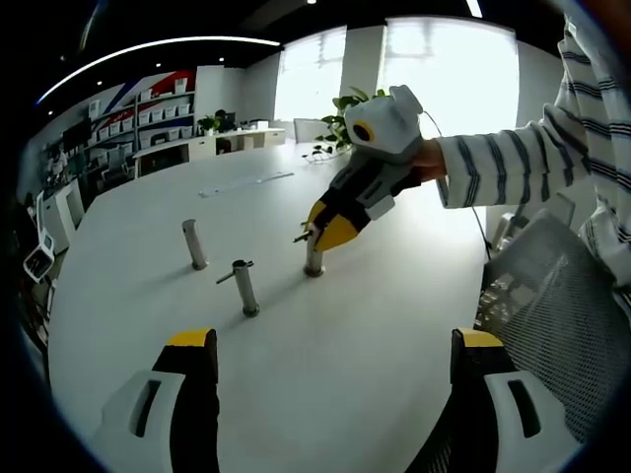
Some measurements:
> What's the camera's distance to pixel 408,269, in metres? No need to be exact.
It's roughly 0.28 metres from the lens.
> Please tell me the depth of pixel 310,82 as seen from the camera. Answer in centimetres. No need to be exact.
283 centimetres or so.
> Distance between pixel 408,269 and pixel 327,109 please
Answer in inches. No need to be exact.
My estimate is 131 inches.
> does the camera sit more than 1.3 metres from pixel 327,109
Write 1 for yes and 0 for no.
1
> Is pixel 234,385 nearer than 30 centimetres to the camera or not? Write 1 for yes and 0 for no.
1
